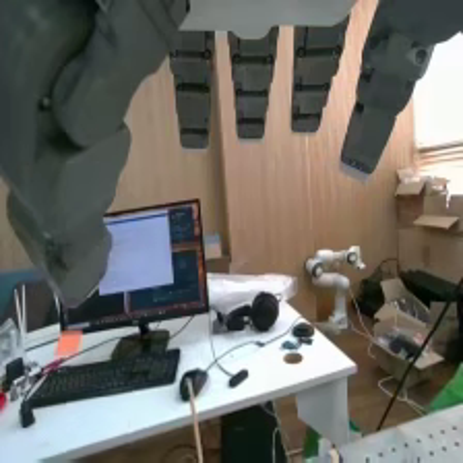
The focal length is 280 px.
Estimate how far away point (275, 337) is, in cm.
100.1
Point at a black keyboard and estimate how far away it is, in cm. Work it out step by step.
Position in the image: (63, 385)
Endpoints: (38, 389), (176, 365)
Size in the image = √((176 - 38)² + (389 - 365)²) = 140 px
Actual size ≈ 42.7 cm
Distance = focal length × actual size / size in the image = 280 × 42.7 / 140 = 85.4 cm
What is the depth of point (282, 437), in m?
0.97
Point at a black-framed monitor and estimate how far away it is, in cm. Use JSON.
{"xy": [156, 267], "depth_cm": 104.4}
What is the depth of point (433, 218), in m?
2.73
